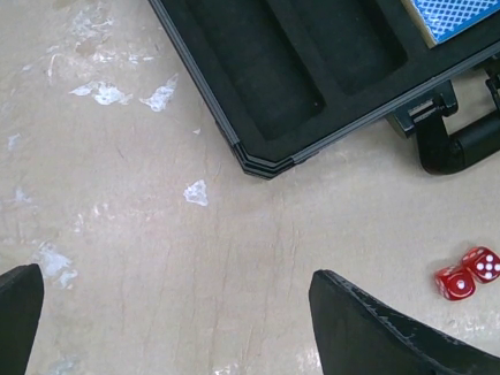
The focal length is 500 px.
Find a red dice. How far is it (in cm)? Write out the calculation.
Position in the image: (483, 262)
Endpoints: (470, 250), (496, 277)
Span in pixels = sqrt((496 - 470)^2 + (277 - 250)^2) = 37 px
Actual span ≈ 2.2 cm
Distance = focal length * actual span / span in pixels = 500 * 2.2 / 37 = 29.7 cm
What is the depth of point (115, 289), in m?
0.343
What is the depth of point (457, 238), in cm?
32.6
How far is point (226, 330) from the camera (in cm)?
33.8
